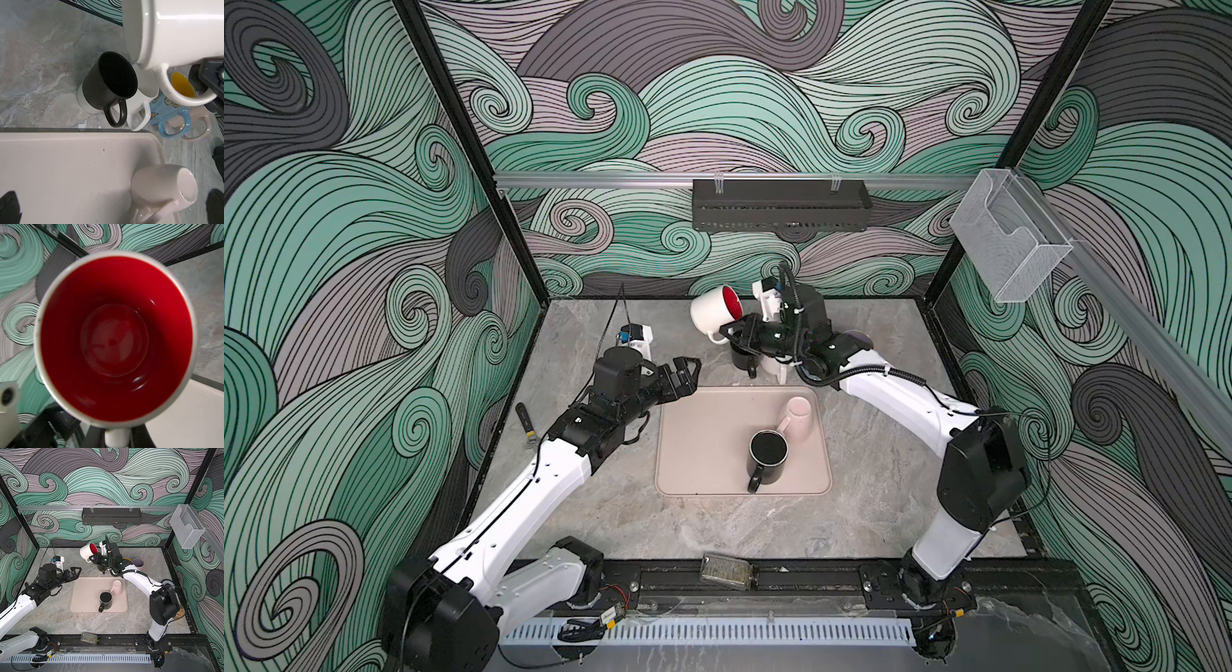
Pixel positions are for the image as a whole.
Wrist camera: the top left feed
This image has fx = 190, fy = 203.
Question: How long is the pink mug at pixel (164,188) physically?
Answer: Judging from the image, the pink mug at pixel (164,188) is about 0.127 m long.

Question: Looking at this photo, what's the depth of the pink mug at pixel (164,188)?
Answer: In this image, the depth of the pink mug at pixel (164,188) is roughly 0.323 m.

